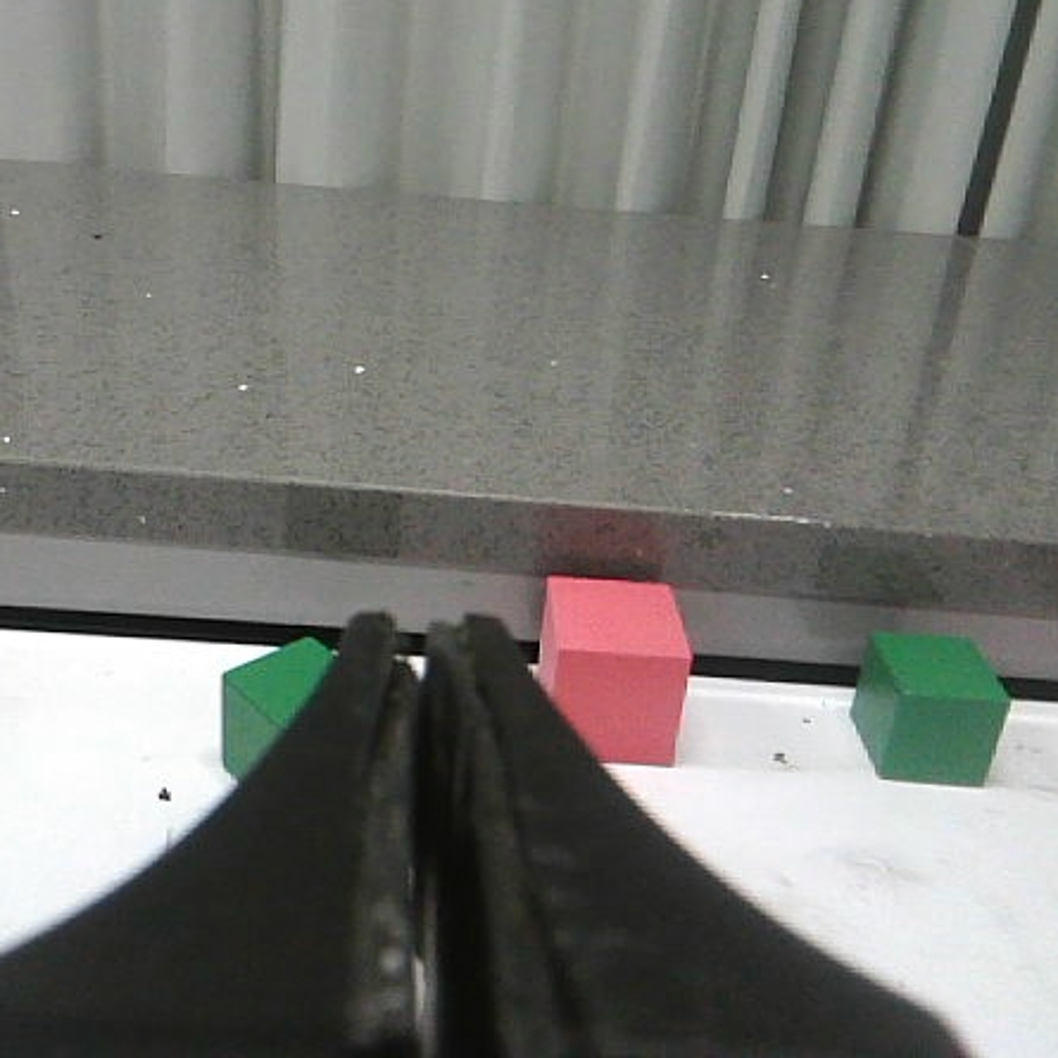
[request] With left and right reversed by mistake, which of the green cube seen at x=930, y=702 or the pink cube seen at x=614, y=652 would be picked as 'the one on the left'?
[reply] the green cube
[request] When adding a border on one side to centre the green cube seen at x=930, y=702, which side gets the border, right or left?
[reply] right
